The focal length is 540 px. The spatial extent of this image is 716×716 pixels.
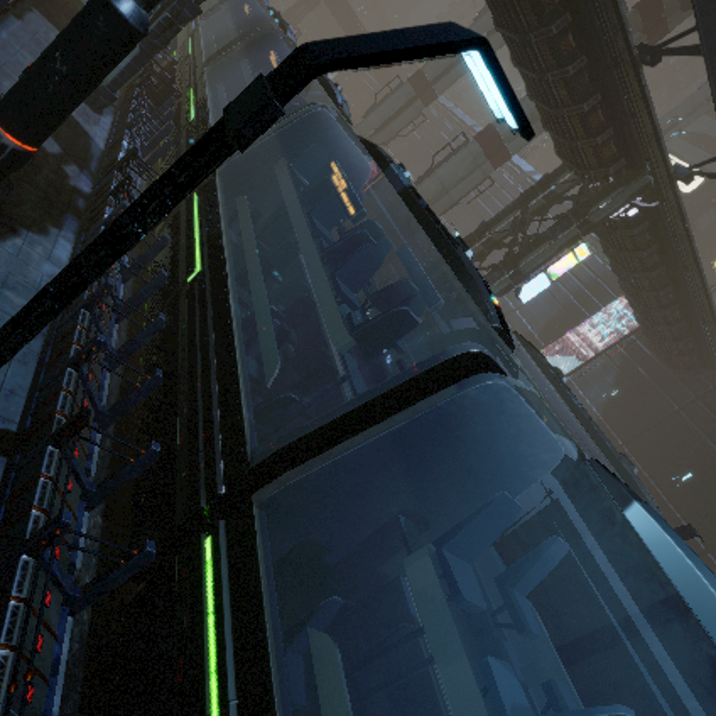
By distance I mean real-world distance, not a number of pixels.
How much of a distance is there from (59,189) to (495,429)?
9161 millimetres

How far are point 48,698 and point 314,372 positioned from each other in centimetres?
526

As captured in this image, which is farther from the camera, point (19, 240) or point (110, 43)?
point (19, 240)

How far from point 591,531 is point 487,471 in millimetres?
24178

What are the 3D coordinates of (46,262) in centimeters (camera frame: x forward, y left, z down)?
(841, 485, -150)

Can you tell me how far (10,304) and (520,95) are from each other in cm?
8077

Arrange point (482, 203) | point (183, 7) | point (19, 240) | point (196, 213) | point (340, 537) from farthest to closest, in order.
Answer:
1. point (482, 203)
2. point (183, 7)
3. point (196, 213)
4. point (19, 240)
5. point (340, 537)

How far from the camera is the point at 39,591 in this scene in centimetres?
468

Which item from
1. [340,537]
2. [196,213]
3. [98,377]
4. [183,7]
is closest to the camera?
[340,537]

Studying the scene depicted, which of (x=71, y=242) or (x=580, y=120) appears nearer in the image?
(x=71, y=242)

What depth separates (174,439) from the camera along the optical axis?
22.6 ft

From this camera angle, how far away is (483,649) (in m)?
5.02

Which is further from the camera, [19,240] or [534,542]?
[534,542]

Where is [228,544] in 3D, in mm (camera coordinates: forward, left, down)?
(5271, 1241, 1791)

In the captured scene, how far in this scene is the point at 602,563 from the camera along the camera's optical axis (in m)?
10.2

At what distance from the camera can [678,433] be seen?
2637cm

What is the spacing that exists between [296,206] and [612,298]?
28663 millimetres

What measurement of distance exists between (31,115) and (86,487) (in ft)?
13.3

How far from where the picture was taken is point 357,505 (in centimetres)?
568

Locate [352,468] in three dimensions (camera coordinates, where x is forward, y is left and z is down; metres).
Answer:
(5.25, 0.05, 1.06)

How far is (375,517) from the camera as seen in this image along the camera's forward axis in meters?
5.92

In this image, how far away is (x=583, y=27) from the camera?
1463 centimetres

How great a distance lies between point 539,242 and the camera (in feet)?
64.8
